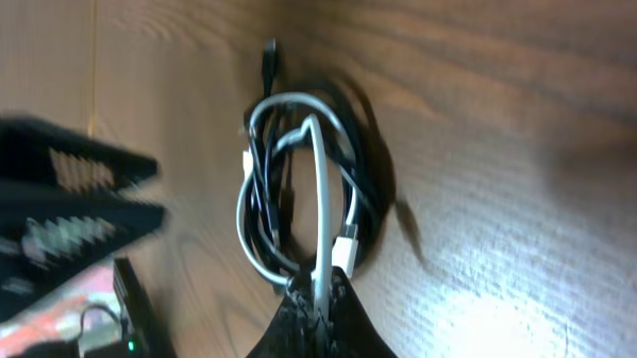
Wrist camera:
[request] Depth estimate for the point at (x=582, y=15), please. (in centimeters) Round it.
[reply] Looks like 11 cm.
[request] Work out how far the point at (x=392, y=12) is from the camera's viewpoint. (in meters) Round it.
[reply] 0.16 m from the camera.
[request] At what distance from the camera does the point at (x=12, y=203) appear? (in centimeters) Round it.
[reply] Looks like 14 cm.
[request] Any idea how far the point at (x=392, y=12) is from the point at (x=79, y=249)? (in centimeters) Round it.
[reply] ~18 cm
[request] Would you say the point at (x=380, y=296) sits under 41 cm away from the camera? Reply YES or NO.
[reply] YES.
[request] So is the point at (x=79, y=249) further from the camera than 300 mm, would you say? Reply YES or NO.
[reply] NO.
